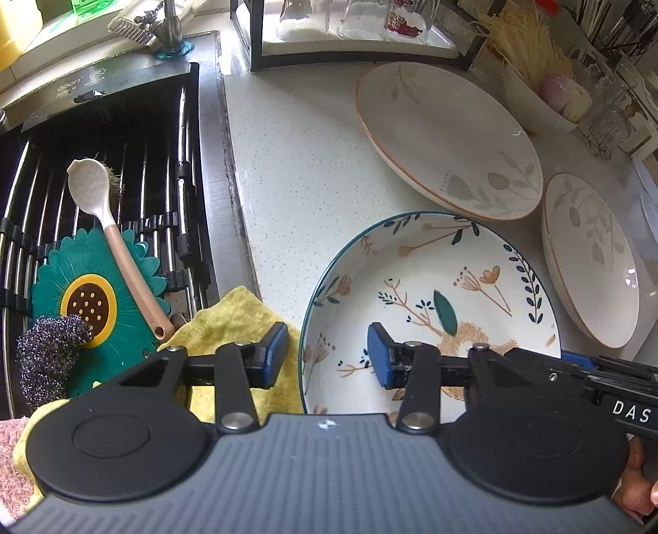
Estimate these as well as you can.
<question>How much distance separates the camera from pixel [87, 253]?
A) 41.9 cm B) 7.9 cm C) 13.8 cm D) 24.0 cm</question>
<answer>D</answer>
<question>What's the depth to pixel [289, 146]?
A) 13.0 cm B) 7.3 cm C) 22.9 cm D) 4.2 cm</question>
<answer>C</answer>
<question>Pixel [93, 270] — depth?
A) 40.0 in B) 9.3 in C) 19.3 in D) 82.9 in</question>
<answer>B</answer>
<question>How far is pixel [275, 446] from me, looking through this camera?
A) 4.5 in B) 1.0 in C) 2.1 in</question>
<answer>C</answer>
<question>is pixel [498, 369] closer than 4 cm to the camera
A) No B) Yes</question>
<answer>A</answer>
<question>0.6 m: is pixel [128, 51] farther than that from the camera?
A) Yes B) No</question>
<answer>B</answer>
